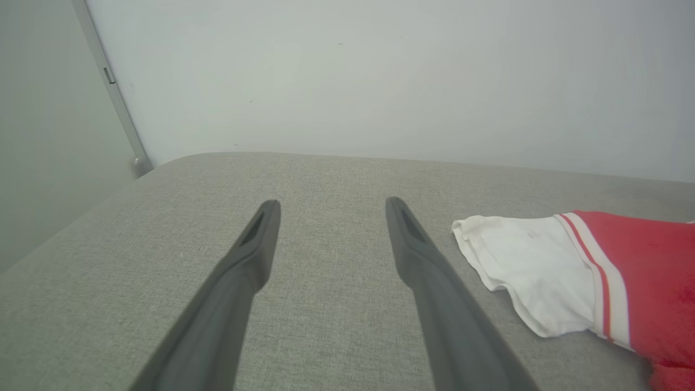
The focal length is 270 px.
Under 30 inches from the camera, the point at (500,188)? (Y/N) Y
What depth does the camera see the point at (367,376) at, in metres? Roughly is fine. roughly 0.16 metres
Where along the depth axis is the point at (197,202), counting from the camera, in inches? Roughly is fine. roughly 13 inches
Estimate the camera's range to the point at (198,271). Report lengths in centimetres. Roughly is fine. roughly 23 centimetres
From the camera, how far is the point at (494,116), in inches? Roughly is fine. roughly 22 inches
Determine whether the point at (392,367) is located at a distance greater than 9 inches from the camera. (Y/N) N
